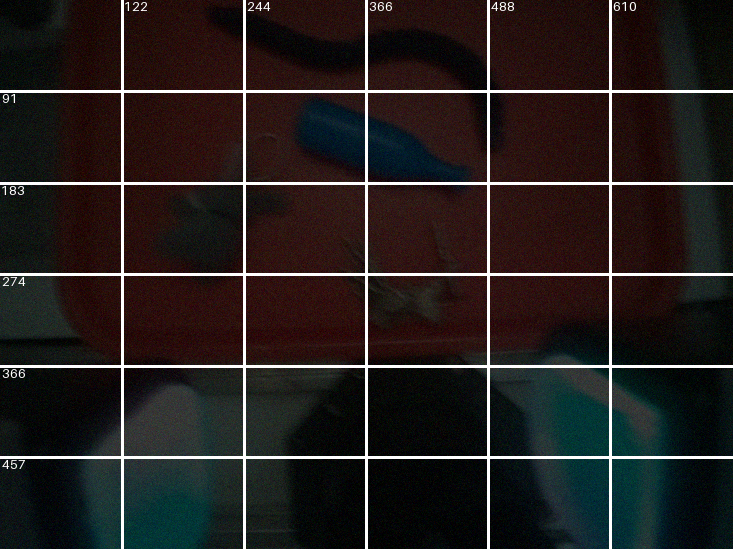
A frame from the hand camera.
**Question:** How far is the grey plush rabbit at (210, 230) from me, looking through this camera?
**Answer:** 27cm or so.

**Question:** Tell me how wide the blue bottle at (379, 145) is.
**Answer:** Around 3cm, I'd say.

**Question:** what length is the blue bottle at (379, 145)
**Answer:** Somewhere around 11cm.

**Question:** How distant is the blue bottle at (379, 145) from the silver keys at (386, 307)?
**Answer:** Around 10cm, point to point.

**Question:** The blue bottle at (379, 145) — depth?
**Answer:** About 27cm from the camera.

